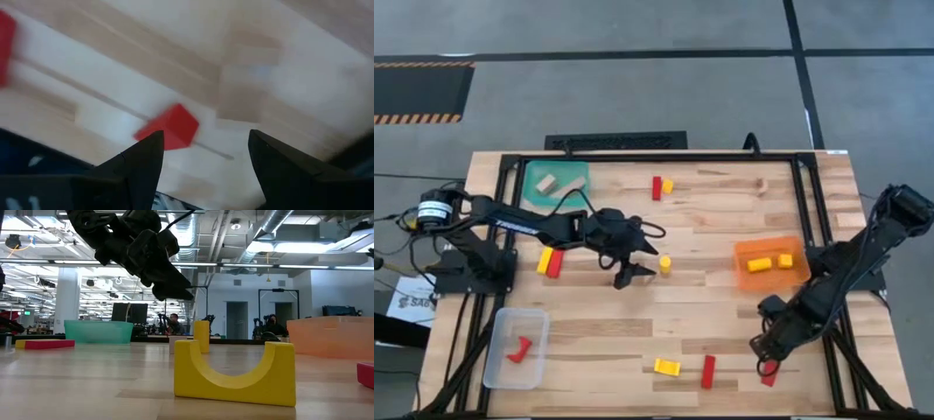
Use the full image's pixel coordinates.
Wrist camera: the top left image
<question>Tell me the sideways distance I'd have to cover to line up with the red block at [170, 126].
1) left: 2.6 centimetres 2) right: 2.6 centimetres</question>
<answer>1)</answer>
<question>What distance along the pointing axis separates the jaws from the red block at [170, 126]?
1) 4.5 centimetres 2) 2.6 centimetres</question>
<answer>1)</answer>
